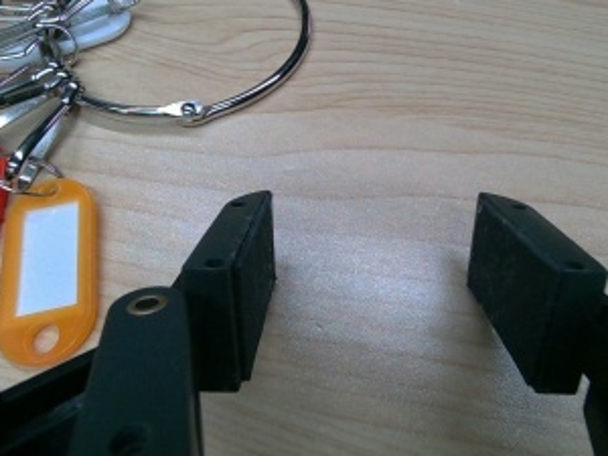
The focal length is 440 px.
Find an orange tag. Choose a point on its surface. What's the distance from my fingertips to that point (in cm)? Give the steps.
Where the fingertips would meet: pixel (372, 238), depth ≈ 11.2 cm
Orange tag: pixel (47, 296), depth ≈ 10.3 cm
Ahead = object depth - fingertip depth = 10.3 - 11.2 = -0.9 cm
Right of the fingertips ≈ -7.7 cm
Down from the fingertips ≈ 1.3 cm
Distance = √(ahead² + right² + down²) = √((-0.9)² + (-7.7)² + 1.3²) = 7.9 cm
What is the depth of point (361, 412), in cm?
9.8
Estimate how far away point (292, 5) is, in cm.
16.2
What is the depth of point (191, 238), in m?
0.12
